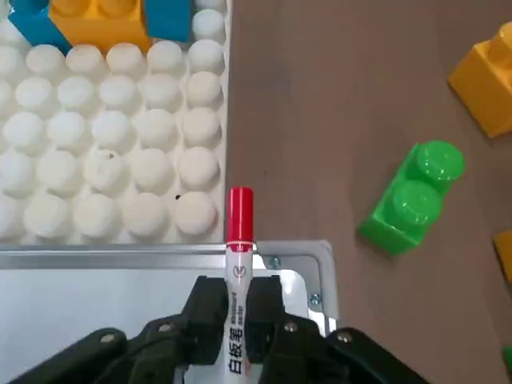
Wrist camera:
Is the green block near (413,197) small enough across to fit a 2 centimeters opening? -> Nope
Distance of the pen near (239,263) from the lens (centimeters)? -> 13.5 centimeters
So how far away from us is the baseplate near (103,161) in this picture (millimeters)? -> 201 millimeters
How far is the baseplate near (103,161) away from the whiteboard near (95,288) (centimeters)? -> 8.0 centimeters
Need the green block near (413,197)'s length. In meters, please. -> 0.078 meters
